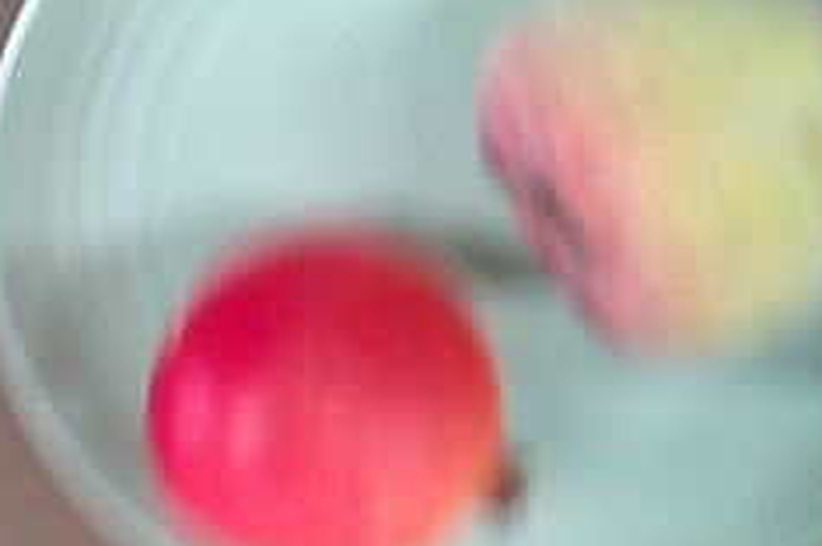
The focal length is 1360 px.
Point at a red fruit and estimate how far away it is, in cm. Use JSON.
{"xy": [323, 393], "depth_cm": 26.7}
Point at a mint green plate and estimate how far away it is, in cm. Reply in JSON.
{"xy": [253, 29], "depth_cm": 30.6}
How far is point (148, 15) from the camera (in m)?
0.302
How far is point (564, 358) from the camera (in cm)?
33.3
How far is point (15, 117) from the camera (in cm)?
30.3
